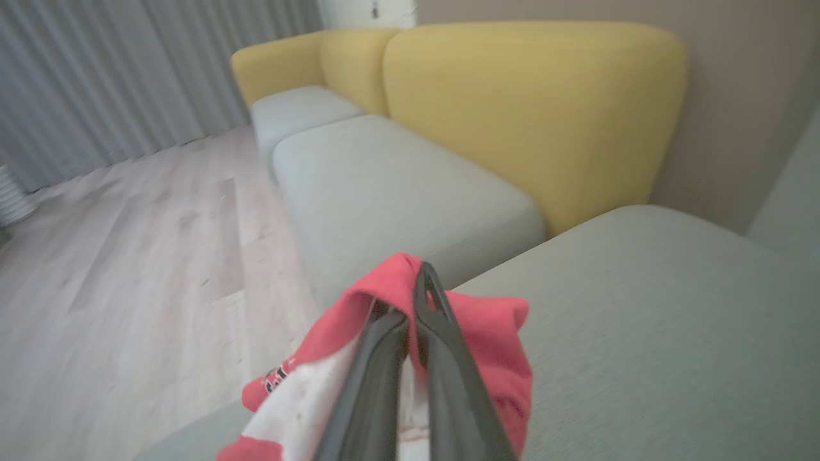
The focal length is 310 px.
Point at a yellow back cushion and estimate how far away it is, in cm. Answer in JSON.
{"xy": [548, 98], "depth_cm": 69.9}
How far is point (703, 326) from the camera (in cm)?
41.0
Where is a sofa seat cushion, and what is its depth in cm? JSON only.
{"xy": [305, 107], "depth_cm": 180.7}
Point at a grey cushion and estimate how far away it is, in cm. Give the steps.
Pixel: (385, 196)
Edge pixels: (297, 233), (492, 175)
Apparent size = sqrt((492 - 297)^2 + (233 - 175)^2) = 203 px
Actual size: about 56.9 cm
Distance = focal length * actual size / apparent size = 310 * 56.9 / 203 = 86.9 cm
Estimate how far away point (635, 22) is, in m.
0.733
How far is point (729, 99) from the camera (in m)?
0.631
